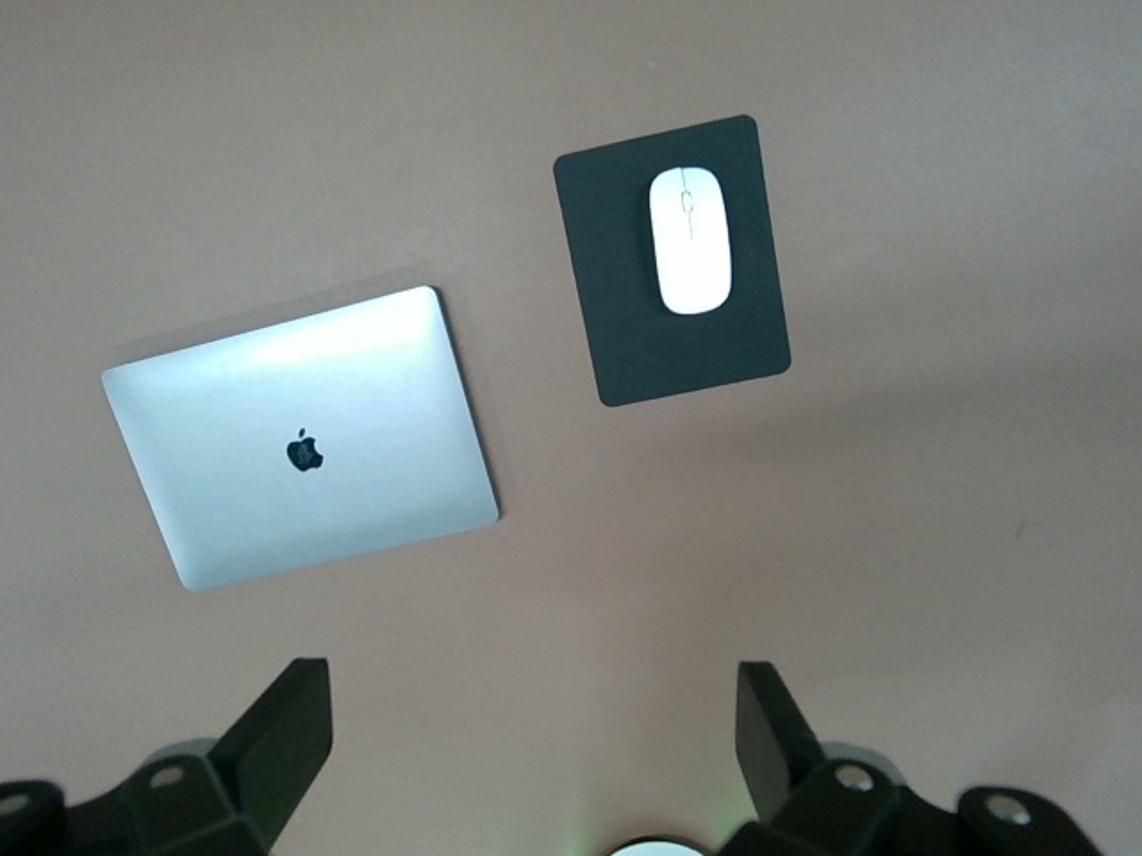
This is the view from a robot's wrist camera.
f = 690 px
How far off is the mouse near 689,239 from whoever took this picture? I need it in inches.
Approximately 21.3 inches.
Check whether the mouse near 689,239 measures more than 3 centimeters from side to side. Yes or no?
Yes.
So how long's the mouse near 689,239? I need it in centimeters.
Probably 11.2 centimeters.
